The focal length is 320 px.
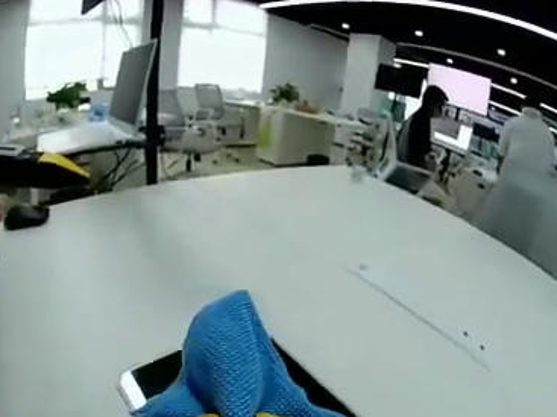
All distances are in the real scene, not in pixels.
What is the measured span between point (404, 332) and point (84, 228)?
0.534 meters

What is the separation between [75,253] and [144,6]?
4.867 metres

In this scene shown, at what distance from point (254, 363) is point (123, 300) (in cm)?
28.7

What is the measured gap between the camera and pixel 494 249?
0.739 metres

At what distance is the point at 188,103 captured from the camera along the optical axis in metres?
4.174

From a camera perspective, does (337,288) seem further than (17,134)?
No

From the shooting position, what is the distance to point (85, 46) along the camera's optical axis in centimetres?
344.8

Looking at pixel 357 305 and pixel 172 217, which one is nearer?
pixel 357 305

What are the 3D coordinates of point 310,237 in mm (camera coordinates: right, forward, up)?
(58, 579, -51)

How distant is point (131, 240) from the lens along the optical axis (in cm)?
46.9

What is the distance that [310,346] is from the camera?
1.062 ft

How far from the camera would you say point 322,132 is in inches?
165.16

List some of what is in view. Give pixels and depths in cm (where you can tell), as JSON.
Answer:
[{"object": "cloth", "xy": [232, 351], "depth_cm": 11.5}, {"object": "pole", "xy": [155, 84]}, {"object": "mouse", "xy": [28, 216], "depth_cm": 46.1}]

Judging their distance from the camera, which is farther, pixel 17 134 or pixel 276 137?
pixel 276 137

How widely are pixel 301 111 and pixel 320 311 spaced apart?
387.1 cm

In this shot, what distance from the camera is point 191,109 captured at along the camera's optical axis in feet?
13.317

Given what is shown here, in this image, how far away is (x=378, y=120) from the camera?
4.215 m

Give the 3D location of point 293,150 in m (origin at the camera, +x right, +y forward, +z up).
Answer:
(0.205, 4.029, 0.734)
